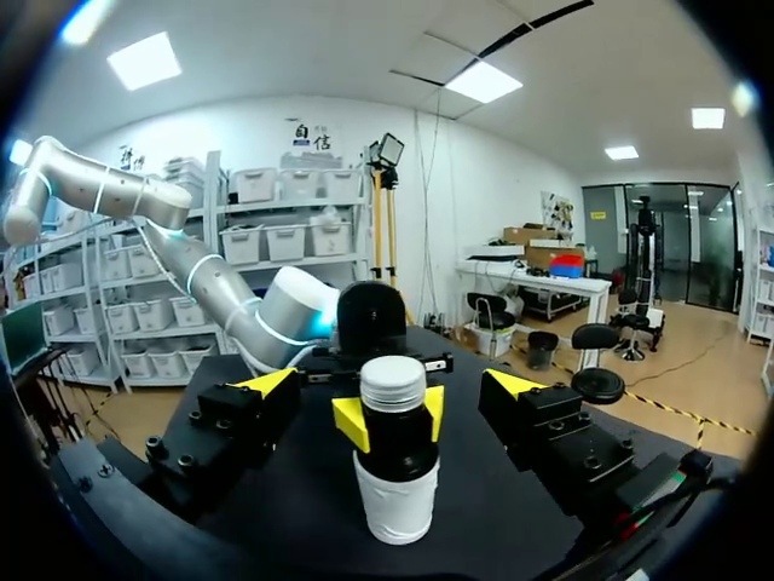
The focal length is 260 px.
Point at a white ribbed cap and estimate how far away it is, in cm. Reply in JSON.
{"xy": [393, 384], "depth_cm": 13.4}
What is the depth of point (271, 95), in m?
1.70
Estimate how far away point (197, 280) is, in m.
0.35
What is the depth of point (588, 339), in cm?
100.2
